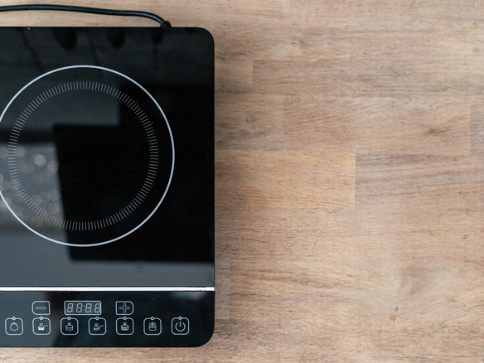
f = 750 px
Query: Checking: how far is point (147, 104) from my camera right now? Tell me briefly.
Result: 82.4 cm.
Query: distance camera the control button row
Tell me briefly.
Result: About 81.1 cm from the camera.
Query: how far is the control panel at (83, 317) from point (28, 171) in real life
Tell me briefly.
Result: ~17.0 cm
